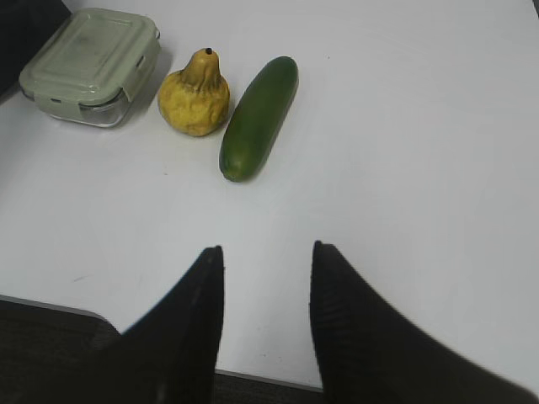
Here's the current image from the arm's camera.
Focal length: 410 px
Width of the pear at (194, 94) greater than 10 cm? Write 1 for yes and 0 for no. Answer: 0
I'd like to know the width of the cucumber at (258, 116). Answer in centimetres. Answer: ~5.2 cm
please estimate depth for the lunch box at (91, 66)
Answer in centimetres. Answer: ~40.3 cm
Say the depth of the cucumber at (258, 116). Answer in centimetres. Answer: ~40.6 cm
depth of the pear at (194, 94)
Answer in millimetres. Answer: ~394 mm
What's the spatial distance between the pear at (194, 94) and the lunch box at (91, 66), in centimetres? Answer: ~10.6 cm
